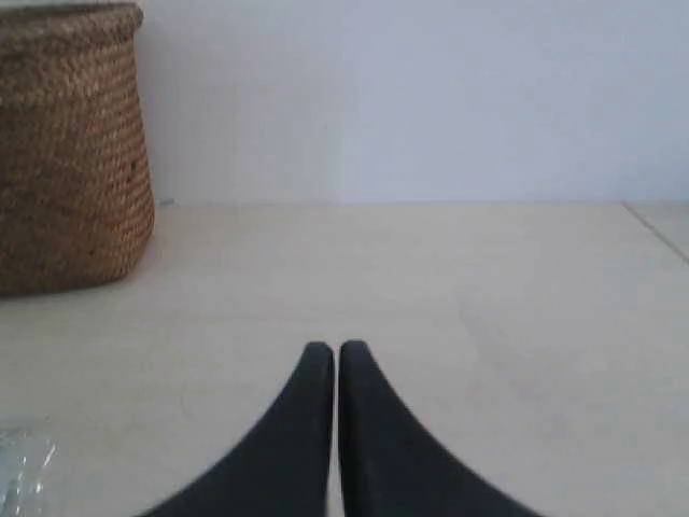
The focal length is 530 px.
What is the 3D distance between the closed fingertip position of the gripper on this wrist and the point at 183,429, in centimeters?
29.3

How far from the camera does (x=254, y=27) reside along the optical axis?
588mm

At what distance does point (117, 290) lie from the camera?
52.8cm

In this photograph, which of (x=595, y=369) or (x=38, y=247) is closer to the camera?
(x=595, y=369)

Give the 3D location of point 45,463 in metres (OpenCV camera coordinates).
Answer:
(-0.193, 0.148, 0.347)

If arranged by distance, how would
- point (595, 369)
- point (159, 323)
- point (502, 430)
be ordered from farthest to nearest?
point (159, 323)
point (595, 369)
point (502, 430)

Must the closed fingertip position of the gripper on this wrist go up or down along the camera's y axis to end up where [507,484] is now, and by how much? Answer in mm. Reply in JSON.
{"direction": "down", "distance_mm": 121}

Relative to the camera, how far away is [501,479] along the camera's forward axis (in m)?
0.33

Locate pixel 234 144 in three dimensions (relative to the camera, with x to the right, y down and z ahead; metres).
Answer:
(-0.135, -0.112, 0.656)

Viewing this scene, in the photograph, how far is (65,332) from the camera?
470 millimetres

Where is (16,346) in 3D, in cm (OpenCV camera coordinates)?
(-27.6, 9.4, 45.4)

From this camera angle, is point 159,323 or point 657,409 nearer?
point 657,409

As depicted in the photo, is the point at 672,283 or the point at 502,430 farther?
the point at 672,283

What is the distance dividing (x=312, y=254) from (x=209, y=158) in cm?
19.4

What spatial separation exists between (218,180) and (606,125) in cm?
48.3

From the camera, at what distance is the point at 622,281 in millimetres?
531

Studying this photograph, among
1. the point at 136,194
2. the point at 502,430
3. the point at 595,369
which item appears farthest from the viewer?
the point at 136,194

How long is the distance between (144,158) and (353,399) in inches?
20.75

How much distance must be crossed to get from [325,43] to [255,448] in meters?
0.58

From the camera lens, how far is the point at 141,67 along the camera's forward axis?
60.9 centimetres

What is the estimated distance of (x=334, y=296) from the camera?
20.19 inches

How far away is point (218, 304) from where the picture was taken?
1.654ft

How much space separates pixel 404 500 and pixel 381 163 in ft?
2.04

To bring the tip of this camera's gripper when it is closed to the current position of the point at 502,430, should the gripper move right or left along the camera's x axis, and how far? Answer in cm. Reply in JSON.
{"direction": "right", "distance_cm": 11.0}

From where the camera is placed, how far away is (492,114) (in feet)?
2.09

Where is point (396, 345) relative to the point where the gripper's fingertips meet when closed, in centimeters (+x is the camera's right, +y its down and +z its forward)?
(4.6, 6.1, 32.8)

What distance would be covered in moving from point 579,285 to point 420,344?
0.618 feet
